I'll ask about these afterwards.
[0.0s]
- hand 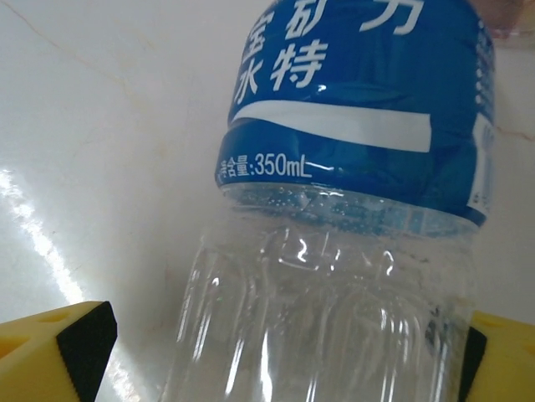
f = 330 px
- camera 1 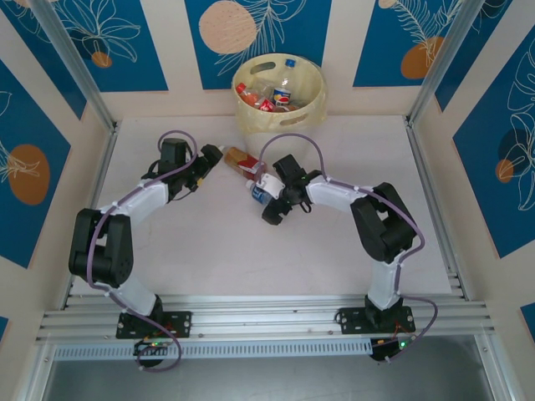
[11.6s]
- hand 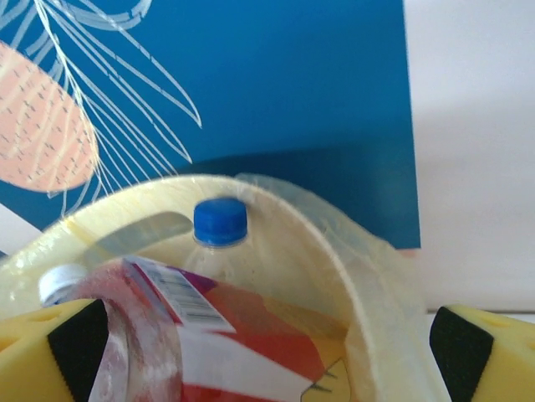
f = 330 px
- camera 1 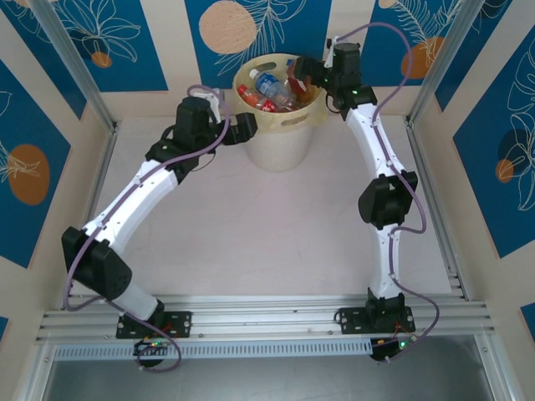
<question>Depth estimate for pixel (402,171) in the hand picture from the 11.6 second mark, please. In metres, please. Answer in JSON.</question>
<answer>{"result_m": 0.231}</answer>
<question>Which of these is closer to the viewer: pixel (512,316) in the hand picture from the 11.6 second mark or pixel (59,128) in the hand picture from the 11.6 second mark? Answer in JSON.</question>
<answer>{"result": "pixel (59,128) in the hand picture from the 11.6 second mark"}</answer>
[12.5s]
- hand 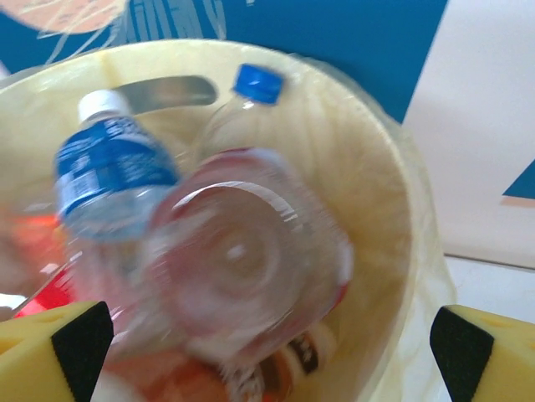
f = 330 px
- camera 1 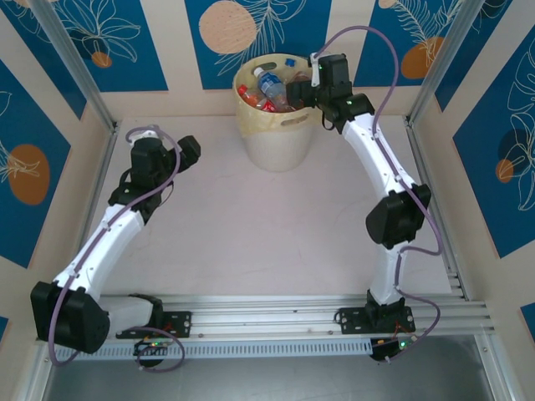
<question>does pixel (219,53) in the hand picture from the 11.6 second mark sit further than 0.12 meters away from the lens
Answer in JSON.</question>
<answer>{"result": true}</answer>
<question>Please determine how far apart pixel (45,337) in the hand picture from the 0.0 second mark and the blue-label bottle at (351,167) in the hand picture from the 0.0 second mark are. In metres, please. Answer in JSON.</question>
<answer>{"result_m": 0.073}</answer>
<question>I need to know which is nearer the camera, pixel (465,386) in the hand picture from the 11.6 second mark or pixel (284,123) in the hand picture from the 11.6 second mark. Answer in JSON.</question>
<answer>{"result": "pixel (465,386) in the hand picture from the 11.6 second mark"}</answer>
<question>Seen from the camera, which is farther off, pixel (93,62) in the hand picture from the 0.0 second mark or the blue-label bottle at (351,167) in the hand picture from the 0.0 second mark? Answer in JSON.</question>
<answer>{"result": "pixel (93,62) in the hand picture from the 0.0 second mark"}</answer>
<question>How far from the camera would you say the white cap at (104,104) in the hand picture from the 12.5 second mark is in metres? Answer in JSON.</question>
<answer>{"result_m": 0.205}</answer>
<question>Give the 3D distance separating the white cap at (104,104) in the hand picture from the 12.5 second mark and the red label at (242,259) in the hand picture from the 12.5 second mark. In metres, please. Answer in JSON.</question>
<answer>{"result_m": 0.137}</answer>
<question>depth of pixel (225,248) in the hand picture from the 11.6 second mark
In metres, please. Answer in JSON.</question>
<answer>{"result_m": 0.187}</answer>
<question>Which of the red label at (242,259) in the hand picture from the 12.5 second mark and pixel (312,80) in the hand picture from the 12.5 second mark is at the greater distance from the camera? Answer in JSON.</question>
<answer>{"result": "pixel (312,80) in the hand picture from the 12.5 second mark"}</answer>
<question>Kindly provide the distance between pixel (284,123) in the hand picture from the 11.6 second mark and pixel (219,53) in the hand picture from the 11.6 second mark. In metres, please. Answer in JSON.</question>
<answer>{"result_m": 0.059}</answer>
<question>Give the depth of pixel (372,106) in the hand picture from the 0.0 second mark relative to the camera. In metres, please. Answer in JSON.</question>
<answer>{"result_m": 0.061}</answer>
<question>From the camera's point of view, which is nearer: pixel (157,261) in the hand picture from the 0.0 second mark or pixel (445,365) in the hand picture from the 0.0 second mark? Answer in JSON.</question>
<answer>{"result": "pixel (445,365) in the hand picture from the 0.0 second mark"}</answer>
